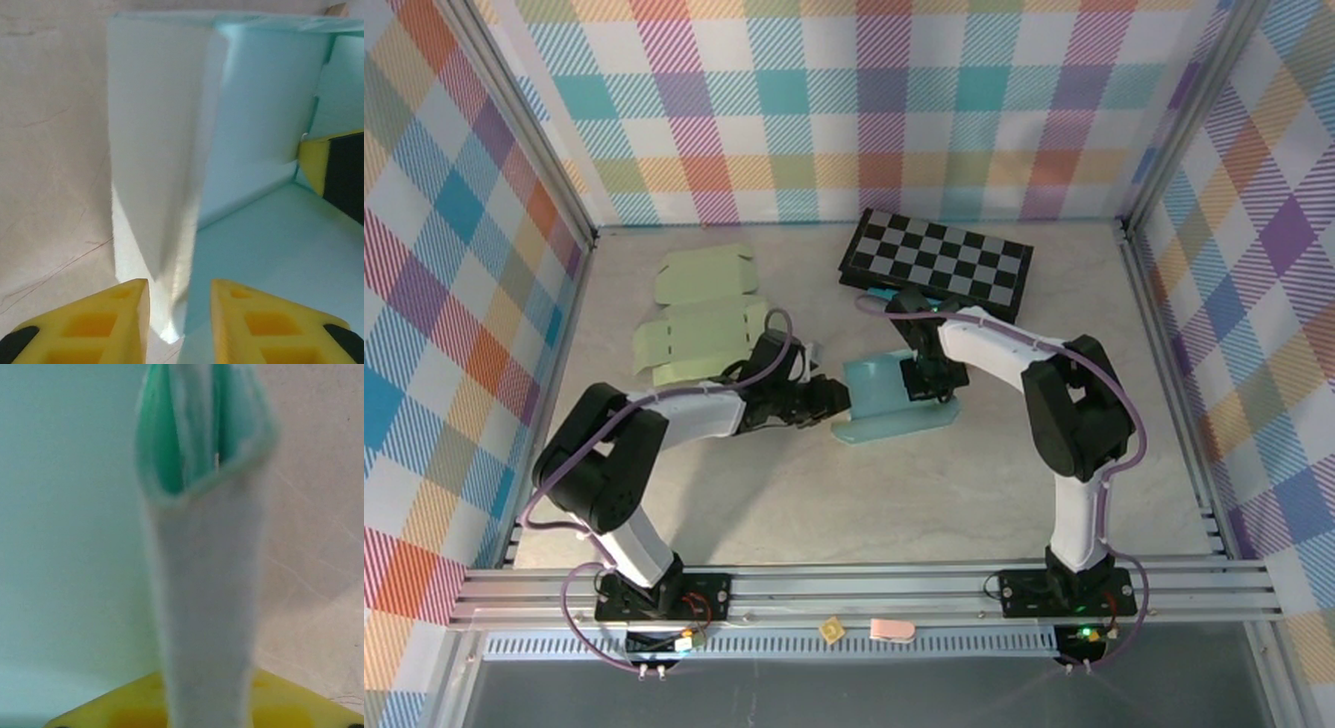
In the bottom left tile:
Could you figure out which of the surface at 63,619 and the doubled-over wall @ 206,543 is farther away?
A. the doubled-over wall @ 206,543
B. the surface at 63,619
B
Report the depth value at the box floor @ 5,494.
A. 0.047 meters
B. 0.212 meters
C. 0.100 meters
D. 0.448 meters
C
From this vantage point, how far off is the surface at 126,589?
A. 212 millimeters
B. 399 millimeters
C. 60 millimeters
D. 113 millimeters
D
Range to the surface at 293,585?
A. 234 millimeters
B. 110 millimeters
B
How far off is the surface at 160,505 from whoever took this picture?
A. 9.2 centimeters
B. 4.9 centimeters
A
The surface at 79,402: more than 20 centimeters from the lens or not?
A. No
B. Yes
A
